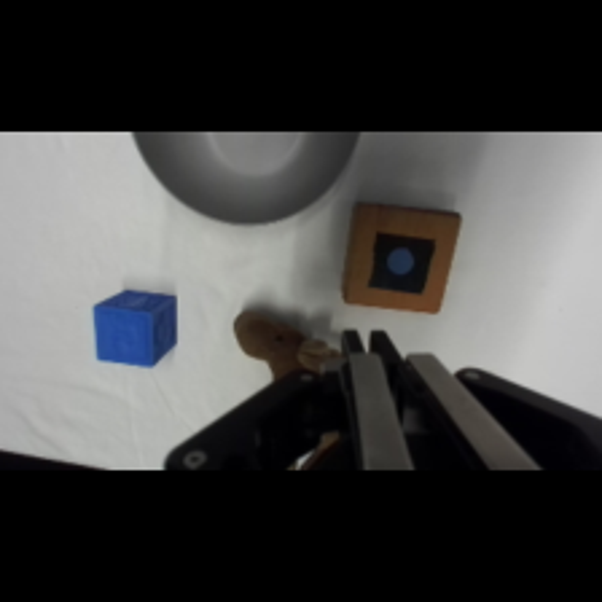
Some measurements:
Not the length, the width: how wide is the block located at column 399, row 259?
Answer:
Just about 89 millimeters.
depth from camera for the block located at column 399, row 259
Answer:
The block located at column 399, row 259 sits about 286 millimeters away.
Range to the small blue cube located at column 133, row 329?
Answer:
Roughly 305 millimeters.
